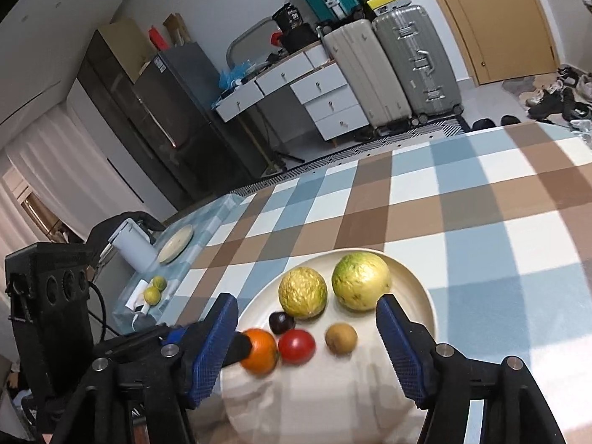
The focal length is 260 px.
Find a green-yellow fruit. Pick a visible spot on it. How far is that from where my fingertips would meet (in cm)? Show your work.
Where the fingertips would meet: at (309, 306), depth ≈ 12.9 cm
Green-yellow fruit: at (361, 280), depth ≈ 19.1 cm
Ahead = object depth − fingertip depth = 19.1 − 12.9 = 6.2 cm
Right of the fingertips ≈ 4.0 cm
Down from the fingertips ≈ -0.2 cm
Distance = √(ahead² + right² + down²) = √(6.2² + 4.0² + (-0.2)²) = 7.4 cm
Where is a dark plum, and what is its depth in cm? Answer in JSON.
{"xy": [281, 321], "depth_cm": 23.3}
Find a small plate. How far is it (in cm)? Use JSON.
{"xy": [174, 244], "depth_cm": 91.8}
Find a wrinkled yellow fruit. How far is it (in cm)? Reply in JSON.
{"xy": [302, 292], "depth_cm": 22.0}
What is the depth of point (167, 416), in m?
0.047
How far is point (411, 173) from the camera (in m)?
0.335
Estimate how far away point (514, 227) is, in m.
0.187
